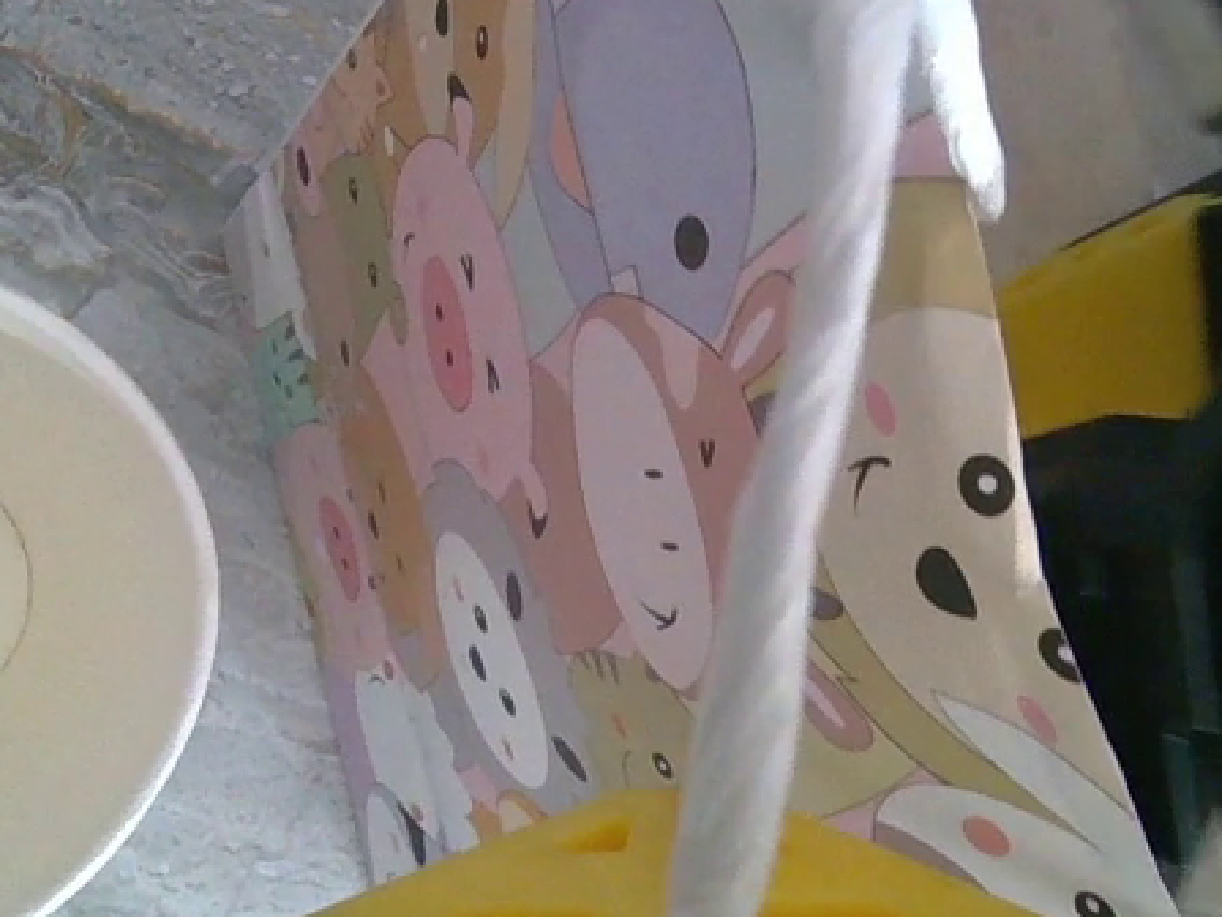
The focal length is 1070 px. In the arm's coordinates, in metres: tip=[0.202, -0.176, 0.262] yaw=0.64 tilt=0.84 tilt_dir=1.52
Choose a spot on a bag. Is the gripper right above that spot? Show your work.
Bag: pixel (514, 249)
Spot straight below the gripper: (151, 687)
Error right in the image ≈ 0.015 m
Error up in the image ≈ 0.076 m
Image right, in the arm's axes = (cos(yaw), sin(yaw)) = (cos(0.64), sin(0.64)) = (0.802, 0.597)
Image up, in the arm's axes = (-sin(yaw), cos(yaw)) = (-0.597, 0.802)
Move = error right × image right + error up × image up = 0.015 × (0.802, 0.597) + 0.076 × (-0.597, 0.802) = (-0.033, 0.070) m
New position = tip + move = (0.202, -0.176) + (-0.033, 0.070) = (0.169, -0.106) m
Length of the move = √((-0.033)² + 0.070²) = 0.077 m
Lined up (within 0.02 m)? 0.077 ≥ 0.02, so no
